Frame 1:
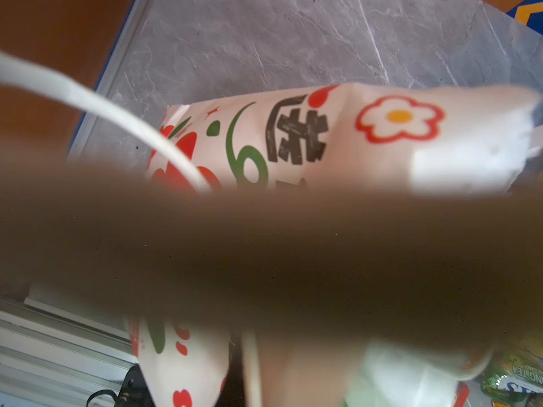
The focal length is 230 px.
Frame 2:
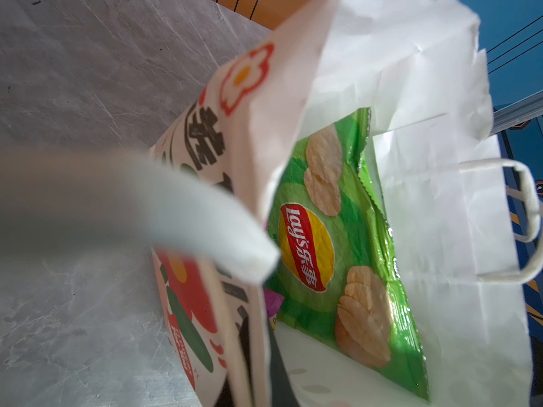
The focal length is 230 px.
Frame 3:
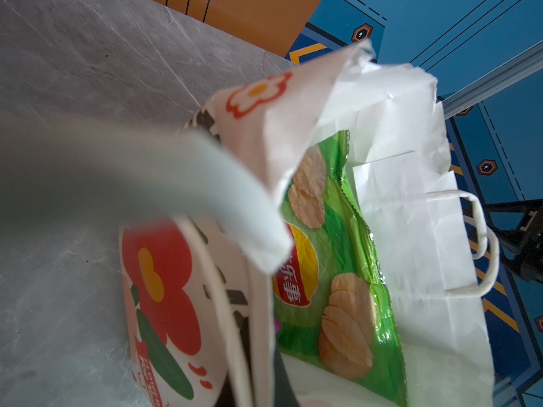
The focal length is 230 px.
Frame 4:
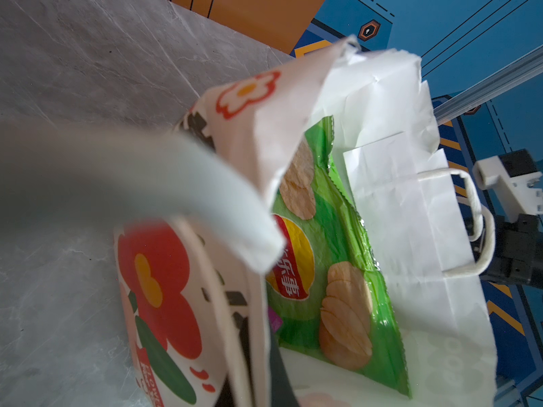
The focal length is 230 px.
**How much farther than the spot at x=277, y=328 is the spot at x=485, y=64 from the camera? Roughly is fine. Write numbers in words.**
Four hundred ninety millimetres.

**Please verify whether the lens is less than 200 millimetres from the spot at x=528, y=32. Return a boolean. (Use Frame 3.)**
False

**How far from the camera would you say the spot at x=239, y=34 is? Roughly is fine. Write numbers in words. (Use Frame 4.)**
Four hundred seventy-four millimetres.

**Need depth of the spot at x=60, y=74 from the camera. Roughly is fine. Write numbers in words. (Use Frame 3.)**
Two hundred ninety millimetres.

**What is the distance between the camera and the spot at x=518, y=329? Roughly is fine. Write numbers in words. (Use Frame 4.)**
Six hundred thirty-seven millimetres.

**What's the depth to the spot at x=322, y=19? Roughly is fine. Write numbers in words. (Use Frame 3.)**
Four hundred ninety-four millimetres.

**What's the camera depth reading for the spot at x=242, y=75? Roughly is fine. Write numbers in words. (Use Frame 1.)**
Three hundred fifty-three millimetres.

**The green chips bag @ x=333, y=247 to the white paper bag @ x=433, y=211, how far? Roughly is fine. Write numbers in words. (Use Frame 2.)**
Seventy-one millimetres.

